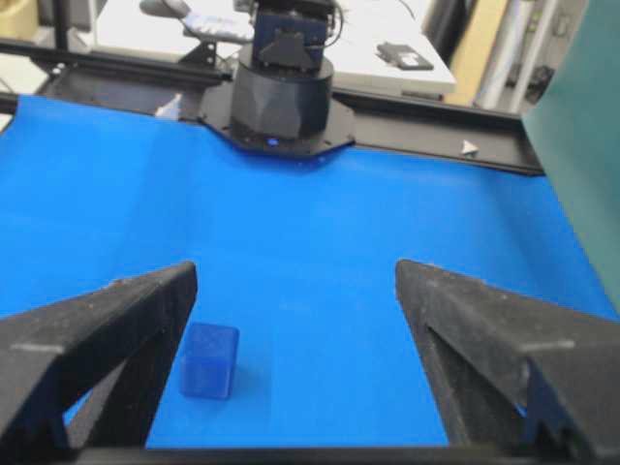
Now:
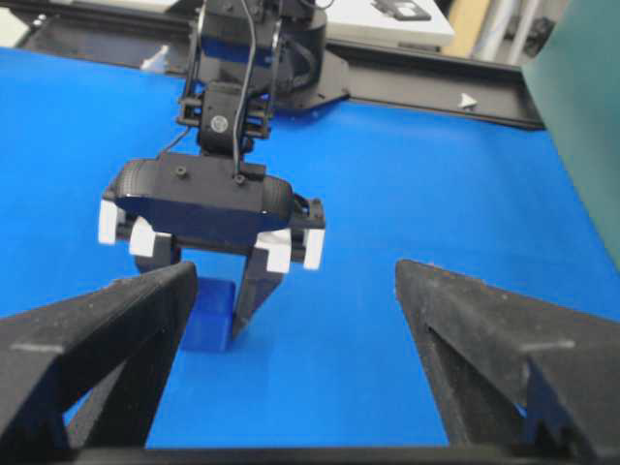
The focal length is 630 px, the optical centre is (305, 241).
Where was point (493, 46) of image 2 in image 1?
[495, 93]
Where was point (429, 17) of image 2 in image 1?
[432, 67]
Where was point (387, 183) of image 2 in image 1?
[391, 227]
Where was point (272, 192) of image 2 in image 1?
moved
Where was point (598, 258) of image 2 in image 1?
[597, 301]
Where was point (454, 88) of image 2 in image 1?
[456, 135]
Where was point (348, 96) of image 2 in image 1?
[353, 142]
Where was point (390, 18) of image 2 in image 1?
[394, 68]
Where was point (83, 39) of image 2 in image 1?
[100, 87]
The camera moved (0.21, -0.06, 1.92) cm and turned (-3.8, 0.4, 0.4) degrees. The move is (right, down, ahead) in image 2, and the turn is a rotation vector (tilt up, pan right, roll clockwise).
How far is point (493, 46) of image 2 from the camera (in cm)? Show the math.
In image 1: (495, 93)
Lens distortion: small
With the camera's turn undone = (495, 93) rotated by (3.8, -0.4, -0.4) degrees = (492, 47)
Parallax in x = 492 - 493 = -1 px, too small to triangulate
Depth by eye: about 272.2 cm
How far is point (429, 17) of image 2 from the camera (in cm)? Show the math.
In image 1: (432, 67)
Lens distortion: small
With the camera's turn undone = (432, 67) rotated by (3.8, -0.4, -0.4) degrees = (429, 21)
Parallax in y = 21 - 17 = 4 px, too small to triangulate
Depth by eye: about 116.8 cm
